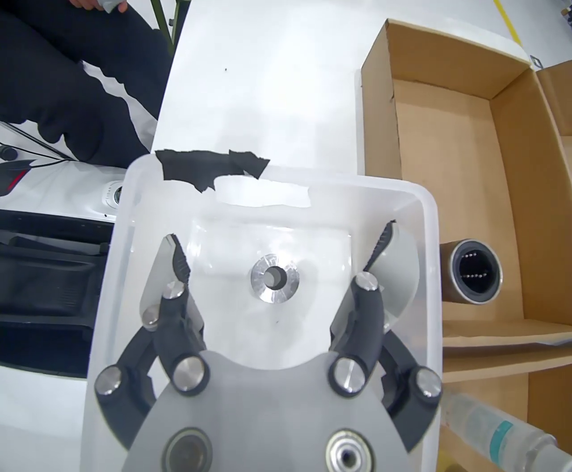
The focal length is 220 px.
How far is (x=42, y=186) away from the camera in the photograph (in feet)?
1.413

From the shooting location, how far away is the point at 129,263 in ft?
0.402

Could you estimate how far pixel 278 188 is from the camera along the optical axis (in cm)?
14.9

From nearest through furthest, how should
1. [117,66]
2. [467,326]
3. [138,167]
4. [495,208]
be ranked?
[138,167], [467,326], [495,208], [117,66]

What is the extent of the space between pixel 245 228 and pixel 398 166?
15.3cm

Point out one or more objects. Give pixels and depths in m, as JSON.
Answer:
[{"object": "dark bearing", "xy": [475, 271], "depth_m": 0.167}]

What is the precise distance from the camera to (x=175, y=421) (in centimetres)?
4.8

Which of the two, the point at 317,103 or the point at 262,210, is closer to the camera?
the point at 262,210

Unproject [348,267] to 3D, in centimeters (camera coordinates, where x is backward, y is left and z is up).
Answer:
(-22.0, -7.3, -4.3)

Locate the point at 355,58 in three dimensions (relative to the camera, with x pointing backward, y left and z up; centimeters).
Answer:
(-28.2, -10.8, 23.2)

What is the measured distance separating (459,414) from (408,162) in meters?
0.256

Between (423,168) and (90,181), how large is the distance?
619 mm

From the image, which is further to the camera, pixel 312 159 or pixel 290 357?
pixel 312 159

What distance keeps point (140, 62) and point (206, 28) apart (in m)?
0.252

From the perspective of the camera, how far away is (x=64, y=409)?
1.165 ft

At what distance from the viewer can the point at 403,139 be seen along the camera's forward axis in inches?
10.02

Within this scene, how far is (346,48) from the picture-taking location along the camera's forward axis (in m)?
0.285

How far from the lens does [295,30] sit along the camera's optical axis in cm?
28.5
